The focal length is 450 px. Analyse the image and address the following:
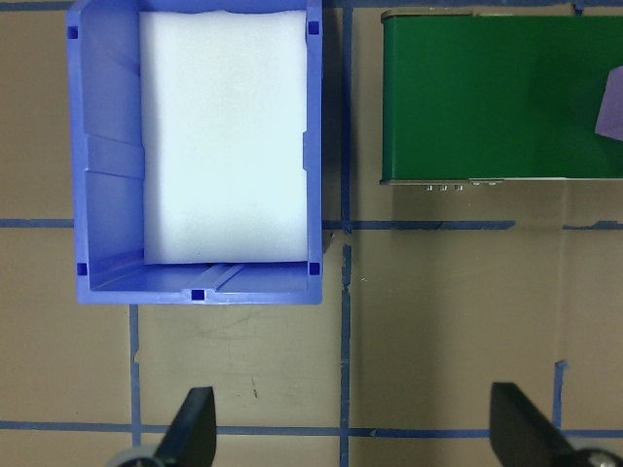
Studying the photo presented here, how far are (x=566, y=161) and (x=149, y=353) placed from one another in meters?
0.478

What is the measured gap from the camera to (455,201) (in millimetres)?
489

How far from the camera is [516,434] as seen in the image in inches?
4.80

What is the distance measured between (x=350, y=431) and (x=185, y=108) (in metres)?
0.397

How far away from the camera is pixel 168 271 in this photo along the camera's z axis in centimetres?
45.1

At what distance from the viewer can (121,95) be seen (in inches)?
16.58

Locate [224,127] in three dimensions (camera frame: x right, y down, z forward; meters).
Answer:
(-0.093, -0.108, 0.459)

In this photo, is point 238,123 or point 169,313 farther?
point 169,313

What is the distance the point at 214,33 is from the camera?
45.4 cm

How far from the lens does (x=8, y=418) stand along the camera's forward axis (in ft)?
1.731

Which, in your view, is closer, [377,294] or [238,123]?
[238,123]

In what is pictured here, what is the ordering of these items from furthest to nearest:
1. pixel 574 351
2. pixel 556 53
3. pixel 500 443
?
pixel 574 351 > pixel 556 53 > pixel 500 443

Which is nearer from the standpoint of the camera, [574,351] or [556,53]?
[556,53]

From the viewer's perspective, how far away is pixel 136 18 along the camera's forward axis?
448 millimetres

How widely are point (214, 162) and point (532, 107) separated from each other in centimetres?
31.0

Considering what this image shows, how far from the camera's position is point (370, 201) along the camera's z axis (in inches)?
19.39

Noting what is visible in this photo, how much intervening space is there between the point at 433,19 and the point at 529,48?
0.091 m

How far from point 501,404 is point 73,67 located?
38.0cm

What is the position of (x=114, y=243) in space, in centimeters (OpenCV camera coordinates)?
(-18.2, 0.9, 40.8)

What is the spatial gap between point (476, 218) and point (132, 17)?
407mm

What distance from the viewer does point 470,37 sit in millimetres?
410

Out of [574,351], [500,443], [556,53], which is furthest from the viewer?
[574,351]

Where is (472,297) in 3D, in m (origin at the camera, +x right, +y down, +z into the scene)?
(0.173, 0.070, 0.496)
